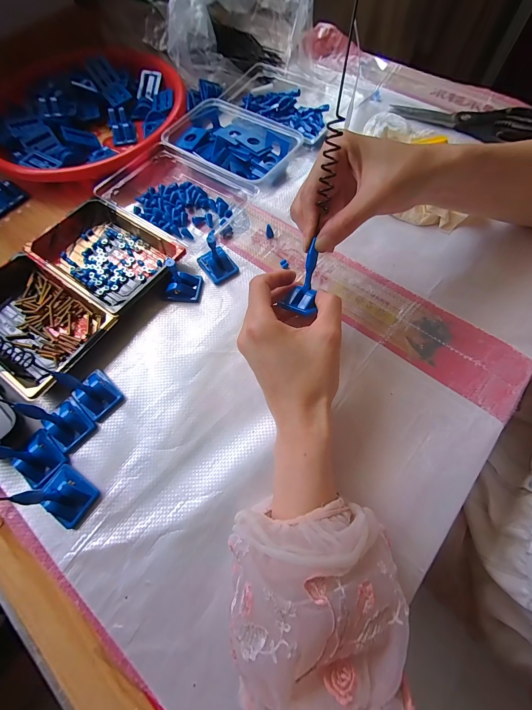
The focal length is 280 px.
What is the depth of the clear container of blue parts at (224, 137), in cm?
39.1
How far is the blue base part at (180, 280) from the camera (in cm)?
31.3
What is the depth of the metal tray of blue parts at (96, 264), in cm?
33.3
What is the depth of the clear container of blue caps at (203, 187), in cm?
36.0
